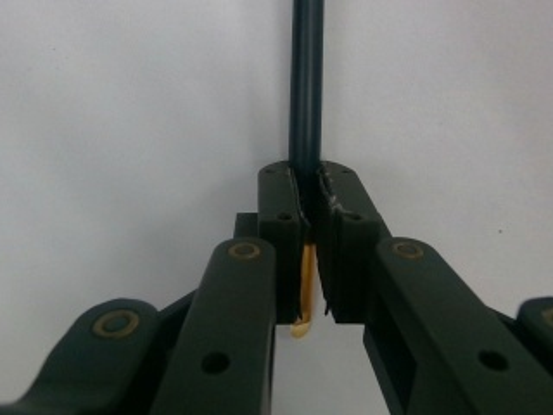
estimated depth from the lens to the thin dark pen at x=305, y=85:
9.2 cm
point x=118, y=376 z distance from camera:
5.0 cm
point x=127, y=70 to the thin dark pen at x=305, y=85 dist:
4.9 cm
